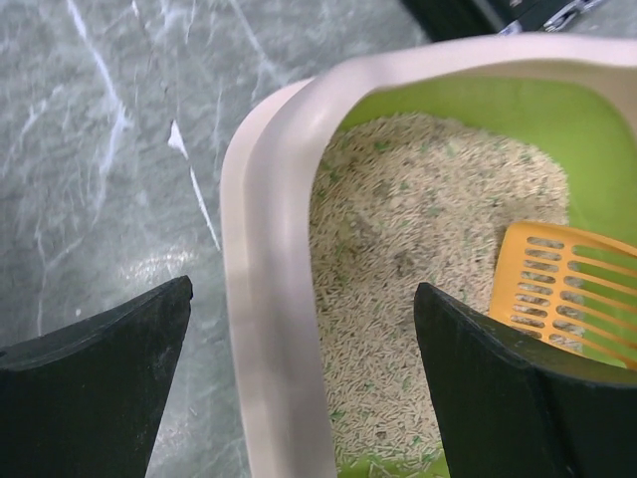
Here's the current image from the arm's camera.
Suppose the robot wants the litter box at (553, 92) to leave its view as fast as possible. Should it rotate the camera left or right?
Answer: left
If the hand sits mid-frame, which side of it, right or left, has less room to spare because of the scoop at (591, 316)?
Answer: right
